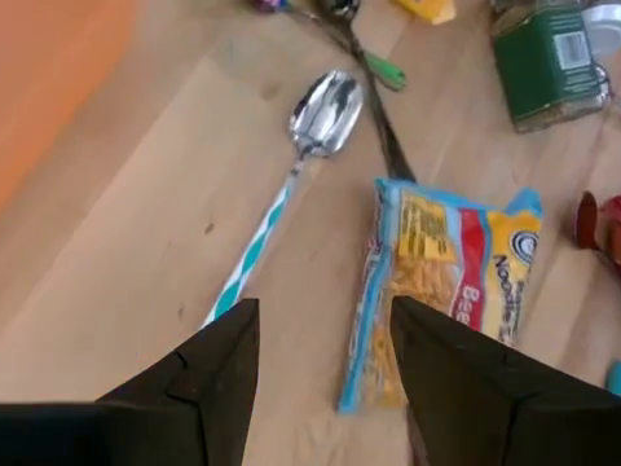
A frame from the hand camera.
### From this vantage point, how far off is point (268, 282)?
It's about 238mm away.

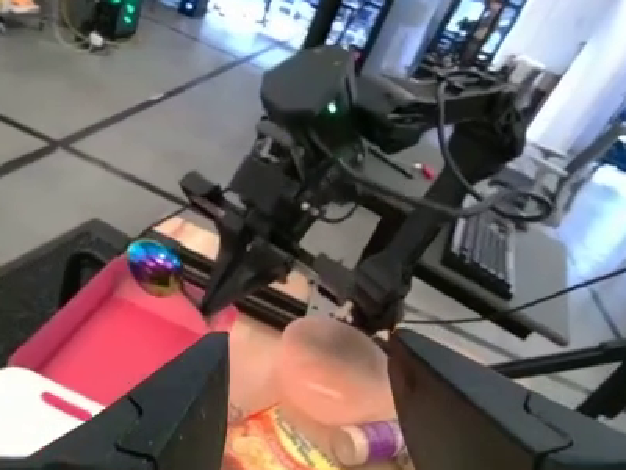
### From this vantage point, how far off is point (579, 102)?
It's about 4768mm away.

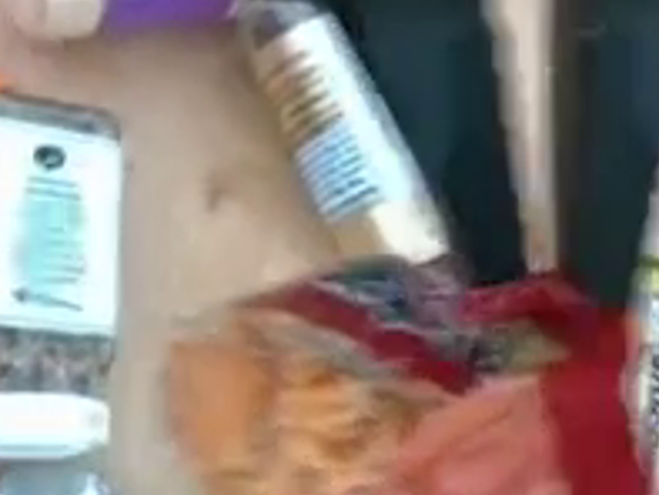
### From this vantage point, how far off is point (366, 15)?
It's about 130mm away.

